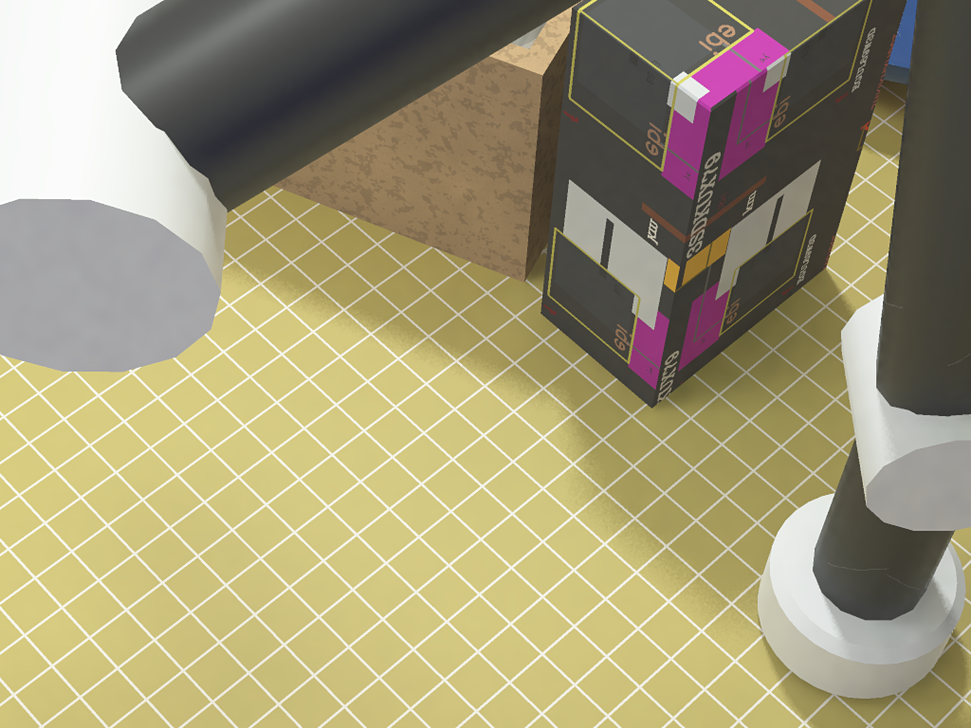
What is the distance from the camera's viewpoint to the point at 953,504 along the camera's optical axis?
0.55 meters

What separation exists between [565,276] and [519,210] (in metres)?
0.03

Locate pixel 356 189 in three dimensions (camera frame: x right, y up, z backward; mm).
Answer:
(-53, 71, -757)

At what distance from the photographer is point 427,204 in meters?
0.74

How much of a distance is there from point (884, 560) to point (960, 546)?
4.05 inches

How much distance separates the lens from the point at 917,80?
0.44m

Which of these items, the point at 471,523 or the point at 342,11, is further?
the point at 471,523

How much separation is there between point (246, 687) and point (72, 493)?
0.342 ft

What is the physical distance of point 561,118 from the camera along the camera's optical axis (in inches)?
25.66

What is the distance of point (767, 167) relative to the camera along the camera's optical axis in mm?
648

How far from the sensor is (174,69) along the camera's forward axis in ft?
1.08

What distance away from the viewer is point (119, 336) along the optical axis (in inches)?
13.64

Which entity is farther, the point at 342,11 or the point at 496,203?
the point at 496,203

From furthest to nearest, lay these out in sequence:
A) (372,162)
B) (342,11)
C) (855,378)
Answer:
(372,162)
(855,378)
(342,11)

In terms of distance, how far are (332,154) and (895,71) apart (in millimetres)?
240

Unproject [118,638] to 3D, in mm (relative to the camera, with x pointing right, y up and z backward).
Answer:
(-130, -97, -657)

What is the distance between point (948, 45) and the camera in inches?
16.46

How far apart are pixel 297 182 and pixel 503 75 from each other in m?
0.14

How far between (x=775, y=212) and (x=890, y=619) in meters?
0.15

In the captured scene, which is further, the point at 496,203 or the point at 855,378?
the point at 496,203

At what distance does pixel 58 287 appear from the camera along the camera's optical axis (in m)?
0.33

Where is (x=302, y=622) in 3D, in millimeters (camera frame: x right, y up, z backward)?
(-65, -92, -663)

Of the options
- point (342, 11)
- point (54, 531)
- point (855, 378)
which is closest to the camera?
point (342, 11)
